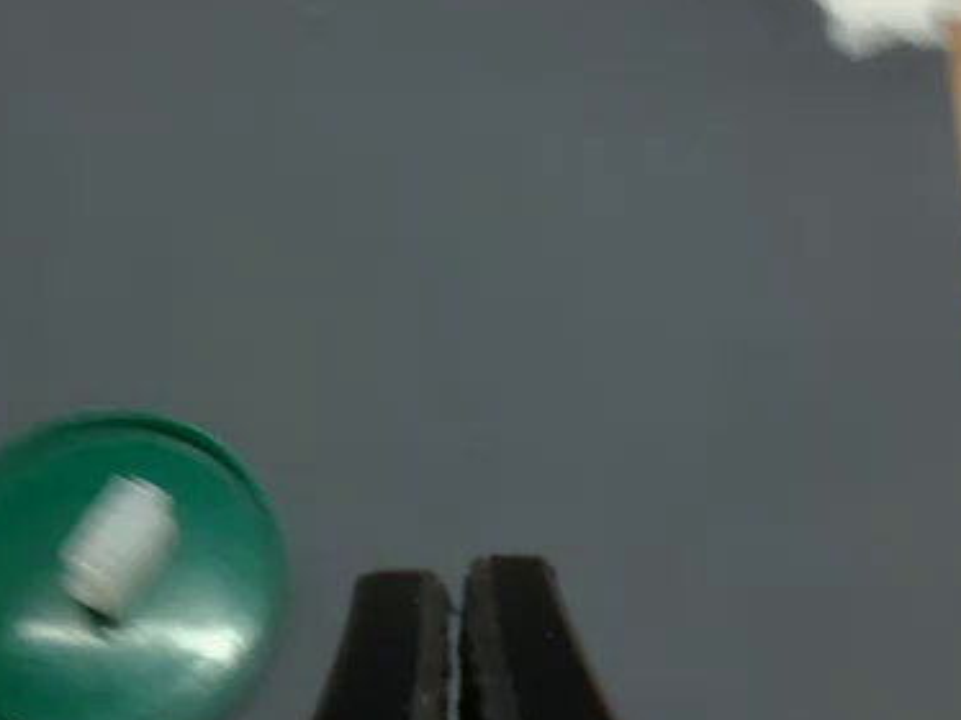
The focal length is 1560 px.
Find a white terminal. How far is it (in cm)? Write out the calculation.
Pixel: (124, 538)
Edge pixels: (80, 603), (156, 489)
Size in the image = √((156 - 80)² + (603 - 489)²) = 137 px
Real size ≈ 3.1 cm
Depth = focal length · real size / size in the image = 1560 · 3.1 / 137 = 35.3 cm
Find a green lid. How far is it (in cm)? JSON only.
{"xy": [65, 687], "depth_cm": 35.6}
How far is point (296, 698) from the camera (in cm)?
35.7
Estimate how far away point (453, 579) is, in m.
0.372
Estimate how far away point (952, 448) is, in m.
0.389
